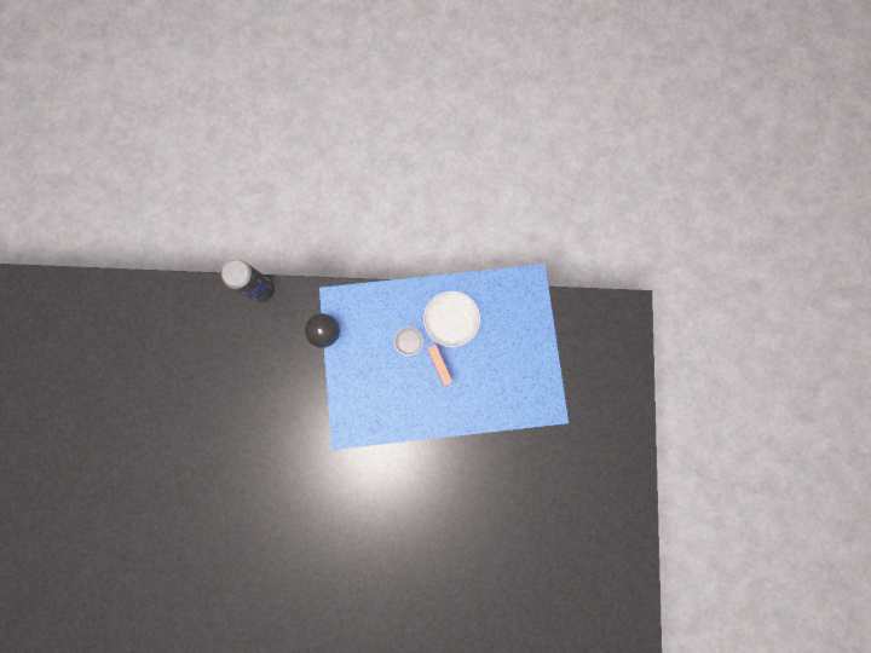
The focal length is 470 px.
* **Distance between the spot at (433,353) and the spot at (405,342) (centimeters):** 7.7 centimetres
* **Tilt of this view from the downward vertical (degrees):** 8°
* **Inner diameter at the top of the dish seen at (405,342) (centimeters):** 5.3 centimetres
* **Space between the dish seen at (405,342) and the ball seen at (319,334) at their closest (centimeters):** 10.5 centimetres
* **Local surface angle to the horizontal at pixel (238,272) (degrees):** 0°
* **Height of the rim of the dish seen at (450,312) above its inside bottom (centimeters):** 1.6 centimetres
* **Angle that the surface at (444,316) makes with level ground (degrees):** 0°
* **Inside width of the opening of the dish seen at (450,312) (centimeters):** 10.8 centimetres
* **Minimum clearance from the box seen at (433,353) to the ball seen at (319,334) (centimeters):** 17.2 centimetres
